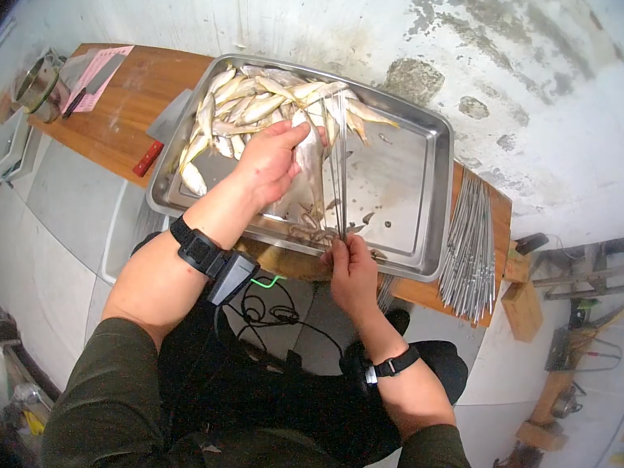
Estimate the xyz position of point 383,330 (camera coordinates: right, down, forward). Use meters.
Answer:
(0.098, 0.133, 0.318)

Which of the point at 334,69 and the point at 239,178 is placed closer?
the point at 239,178

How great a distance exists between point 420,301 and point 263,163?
48.2cm

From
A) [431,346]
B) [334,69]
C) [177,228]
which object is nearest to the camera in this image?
[177,228]

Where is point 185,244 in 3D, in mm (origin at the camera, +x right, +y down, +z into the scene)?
(-138, 12, 248)

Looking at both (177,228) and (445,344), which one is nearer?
(177,228)

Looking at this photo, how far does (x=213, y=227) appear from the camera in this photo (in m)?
0.263

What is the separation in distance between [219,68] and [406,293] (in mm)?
690

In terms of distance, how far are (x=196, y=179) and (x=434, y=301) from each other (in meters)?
0.600

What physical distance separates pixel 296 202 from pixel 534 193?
2.427ft

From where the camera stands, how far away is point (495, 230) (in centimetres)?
60.9

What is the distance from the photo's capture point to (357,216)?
0.487 metres

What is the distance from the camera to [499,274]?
594 mm

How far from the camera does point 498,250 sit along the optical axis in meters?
0.602

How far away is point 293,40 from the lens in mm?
460

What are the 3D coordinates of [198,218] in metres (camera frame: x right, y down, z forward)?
(-0.125, -0.016, 0.257)

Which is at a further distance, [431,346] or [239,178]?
[431,346]

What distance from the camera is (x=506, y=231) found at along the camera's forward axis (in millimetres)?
622

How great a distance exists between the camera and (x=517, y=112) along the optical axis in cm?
36.0

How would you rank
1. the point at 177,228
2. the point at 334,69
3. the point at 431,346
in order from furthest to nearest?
1. the point at 334,69
2. the point at 431,346
3. the point at 177,228

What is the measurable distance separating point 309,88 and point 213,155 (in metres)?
0.252

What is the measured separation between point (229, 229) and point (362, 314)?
0.683 feet

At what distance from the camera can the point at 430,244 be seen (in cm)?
48.0
